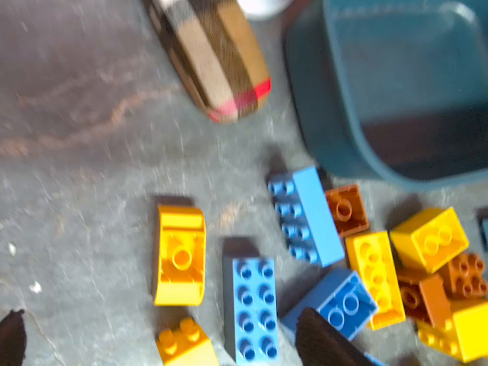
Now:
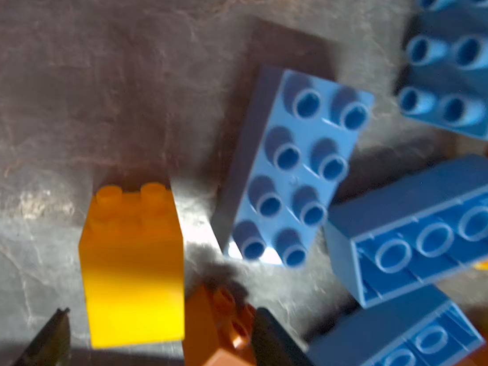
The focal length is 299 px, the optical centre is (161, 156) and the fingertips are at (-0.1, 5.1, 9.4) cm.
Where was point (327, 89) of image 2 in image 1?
[253, 262]
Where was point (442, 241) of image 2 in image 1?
[340, 318]
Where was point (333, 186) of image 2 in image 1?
[274, 306]
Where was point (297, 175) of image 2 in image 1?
[256, 306]
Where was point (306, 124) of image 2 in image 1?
[250, 281]
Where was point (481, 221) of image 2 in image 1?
[352, 302]
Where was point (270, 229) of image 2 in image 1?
[254, 340]
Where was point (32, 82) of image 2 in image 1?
[120, 295]
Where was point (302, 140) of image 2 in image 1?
[252, 288]
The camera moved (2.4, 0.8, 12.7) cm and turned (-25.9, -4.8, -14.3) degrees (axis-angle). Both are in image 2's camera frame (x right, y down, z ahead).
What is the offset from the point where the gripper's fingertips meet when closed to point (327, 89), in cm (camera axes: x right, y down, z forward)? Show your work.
Match in image 1: (253, 262)
Lens distortion: small, but non-square pixels can throw off triangulation
Depth by eye ~ 9.2 cm
Right of the camera ~ 5.1 cm
Down from the camera ~ -1.9 cm
Offset = (right, down, depth) - fingertips = (5.1, -1.9, 9.2) - (-0.1, 5.1, 9.4) = (5.2, -7.0, -0.2) cm
Between the fingers? no
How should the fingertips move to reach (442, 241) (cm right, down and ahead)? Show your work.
Match in image 1: (340, 318)
Lens distortion: small
With the camera's turn undone = (340, 318) rotated by (25.9, 4.8, 14.3) degrees = (320, 210)
Disparity in x = 320 - 442 = -122 px
Pixels from centre = 320 - 161 = 159 px
Depth = (focal length * move right - pixels from centre * move ahead) / disparity = (299 * 2.4 - 159 * 12.7) / (-122) = (717.6 - 2019.3) / (-122) = -1301.7 / (-122) = 10.7 cm
Right of the camera = (x - centre x) * depth / focal length = (442 - 161) * 10.7 / 299 = 10.1 cm
Down from the camera = (y - centre y) * depth / focal length = (241 - 156) * 10.7 / 299 = 3.0 cm
Offset = (right, down, depth) - fingertips = (10.1, 3.0, 10.7) - (-0.1, 5.1, 9.4) = (10.2, -2.1, 1.3) cm
Between the fingers? no
